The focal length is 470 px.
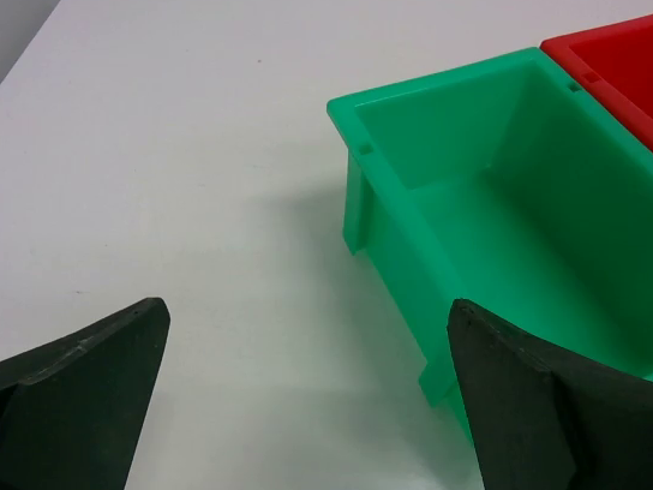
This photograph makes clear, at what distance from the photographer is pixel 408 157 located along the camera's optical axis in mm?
258

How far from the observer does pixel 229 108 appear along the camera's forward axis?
34.5 cm

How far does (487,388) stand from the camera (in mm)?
115

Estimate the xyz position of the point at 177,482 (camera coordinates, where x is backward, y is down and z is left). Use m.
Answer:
(-0.200, 0.103, 0.065)

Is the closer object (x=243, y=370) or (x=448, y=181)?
(x=243, y=370)

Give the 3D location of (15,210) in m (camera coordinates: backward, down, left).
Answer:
(-0.292, -0.022, 0.197)

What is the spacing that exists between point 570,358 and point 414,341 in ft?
0.479

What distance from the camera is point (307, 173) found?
304 mm

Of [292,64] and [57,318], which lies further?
[292,64]

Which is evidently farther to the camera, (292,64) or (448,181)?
(292,64)

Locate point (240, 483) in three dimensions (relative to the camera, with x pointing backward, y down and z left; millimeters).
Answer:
(-200, 103, 37)

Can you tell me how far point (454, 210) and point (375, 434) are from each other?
0.452 ft

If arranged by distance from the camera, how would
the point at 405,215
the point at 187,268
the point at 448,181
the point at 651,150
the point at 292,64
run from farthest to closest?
the point at 292,64 → the point at 448,181 → the point at 187,268 → the point at 651,150 → the point at 405,215

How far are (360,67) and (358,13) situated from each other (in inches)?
3.16

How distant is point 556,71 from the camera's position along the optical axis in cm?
22.9

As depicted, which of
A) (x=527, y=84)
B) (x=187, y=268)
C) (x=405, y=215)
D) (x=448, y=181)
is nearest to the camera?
(x=405, y=215)

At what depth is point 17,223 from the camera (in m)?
0.286

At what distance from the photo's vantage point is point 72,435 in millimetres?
95

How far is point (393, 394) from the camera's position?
0.725ft

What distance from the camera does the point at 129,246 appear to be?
0.899 ft

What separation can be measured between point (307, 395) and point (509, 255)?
136 millimetres

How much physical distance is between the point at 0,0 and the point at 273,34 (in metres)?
0.308

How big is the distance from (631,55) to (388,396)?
233 millimetres
